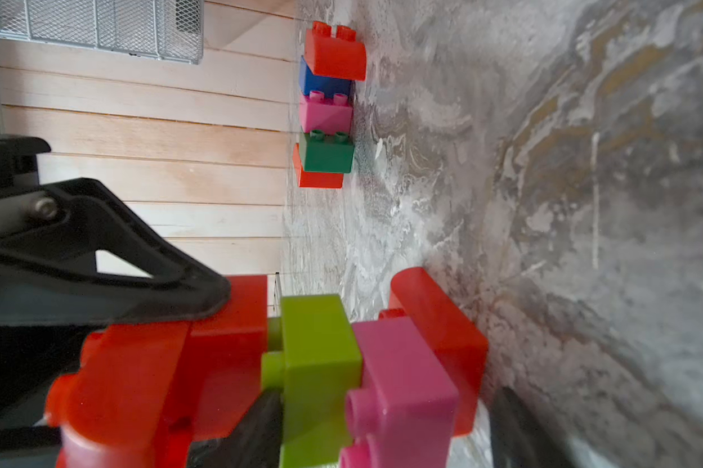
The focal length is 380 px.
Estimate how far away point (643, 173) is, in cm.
7.0
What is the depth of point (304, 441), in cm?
9.3
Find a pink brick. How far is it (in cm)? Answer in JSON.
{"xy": [402, 410], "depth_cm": 8.3}
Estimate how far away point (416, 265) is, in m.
0.160
